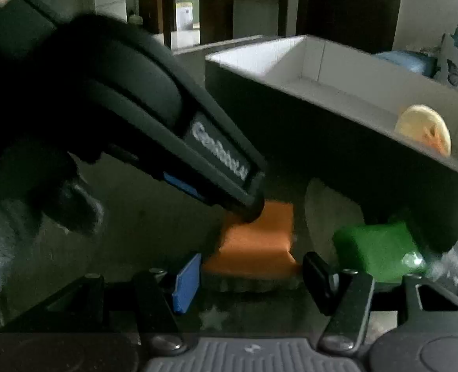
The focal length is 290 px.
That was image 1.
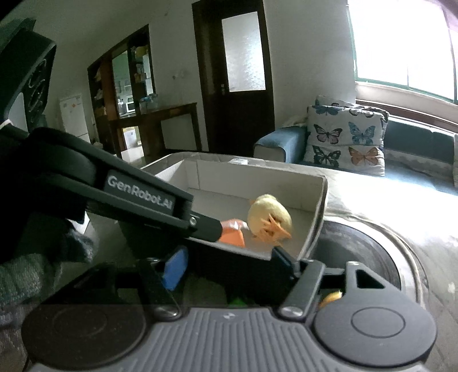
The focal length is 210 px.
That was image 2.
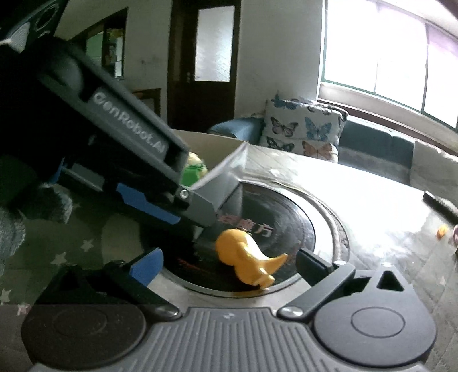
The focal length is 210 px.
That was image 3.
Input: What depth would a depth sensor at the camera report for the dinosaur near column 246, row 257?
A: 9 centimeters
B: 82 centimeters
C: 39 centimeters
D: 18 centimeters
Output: D
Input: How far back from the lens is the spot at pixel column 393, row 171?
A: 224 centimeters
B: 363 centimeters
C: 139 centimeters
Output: C
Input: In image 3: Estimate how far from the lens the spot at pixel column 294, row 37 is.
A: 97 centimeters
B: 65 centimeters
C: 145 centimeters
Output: C
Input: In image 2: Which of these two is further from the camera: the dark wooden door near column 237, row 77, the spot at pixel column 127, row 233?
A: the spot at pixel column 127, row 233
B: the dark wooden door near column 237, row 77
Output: B
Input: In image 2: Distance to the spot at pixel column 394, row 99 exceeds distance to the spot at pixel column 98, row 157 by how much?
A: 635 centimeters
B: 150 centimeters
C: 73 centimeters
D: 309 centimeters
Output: B
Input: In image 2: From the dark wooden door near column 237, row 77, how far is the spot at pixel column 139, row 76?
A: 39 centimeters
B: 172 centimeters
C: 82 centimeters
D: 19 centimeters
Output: B
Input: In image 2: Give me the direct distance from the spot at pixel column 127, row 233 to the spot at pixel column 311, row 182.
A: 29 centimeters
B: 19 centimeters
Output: A
